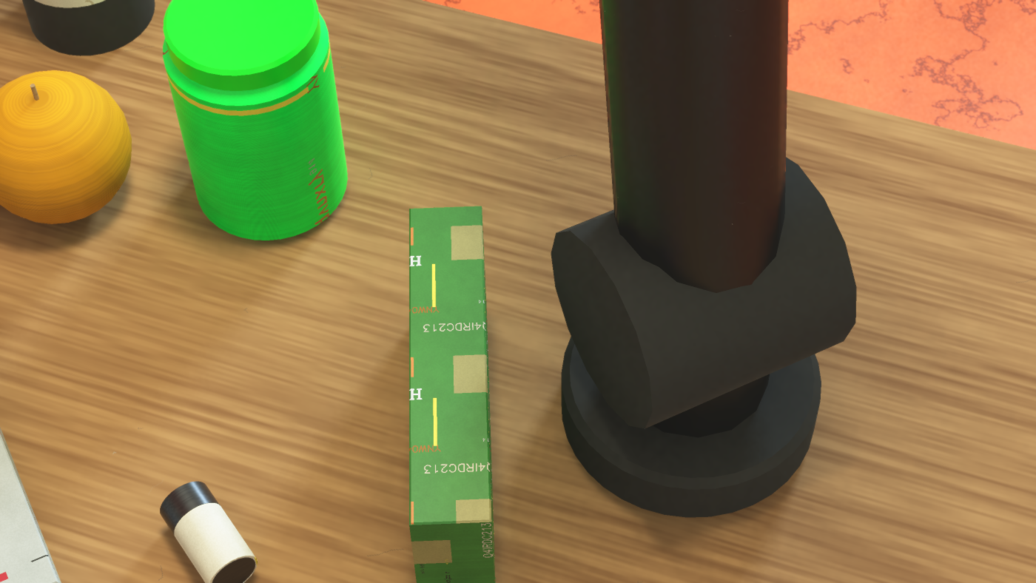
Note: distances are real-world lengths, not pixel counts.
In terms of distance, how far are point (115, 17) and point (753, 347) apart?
46.7 centimetres

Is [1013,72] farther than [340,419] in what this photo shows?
Yes

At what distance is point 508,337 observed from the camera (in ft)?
3.134

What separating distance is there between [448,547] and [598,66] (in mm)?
370

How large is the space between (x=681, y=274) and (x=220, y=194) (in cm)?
29.5

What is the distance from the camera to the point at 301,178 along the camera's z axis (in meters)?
0.958

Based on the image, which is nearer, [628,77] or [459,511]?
[628,77]

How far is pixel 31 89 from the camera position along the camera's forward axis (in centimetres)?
94.9

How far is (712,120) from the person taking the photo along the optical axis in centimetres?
72.4

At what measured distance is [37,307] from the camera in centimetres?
97.1

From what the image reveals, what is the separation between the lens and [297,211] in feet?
3.203

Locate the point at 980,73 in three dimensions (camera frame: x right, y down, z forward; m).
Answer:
(0.501, -0.236, 1.967)

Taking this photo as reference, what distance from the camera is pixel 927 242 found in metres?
0.989

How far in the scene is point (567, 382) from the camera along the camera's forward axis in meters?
0.897

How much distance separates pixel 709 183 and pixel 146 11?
1.549 ft

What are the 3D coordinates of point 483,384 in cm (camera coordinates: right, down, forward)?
(-1.6, 4.2, 83.1)

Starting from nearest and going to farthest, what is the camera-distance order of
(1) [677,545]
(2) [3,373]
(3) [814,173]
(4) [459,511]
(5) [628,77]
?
(5) [628,77]
(4) [459,511]
(1) [677,545]
(2) [3,373]
(3) [814,173]
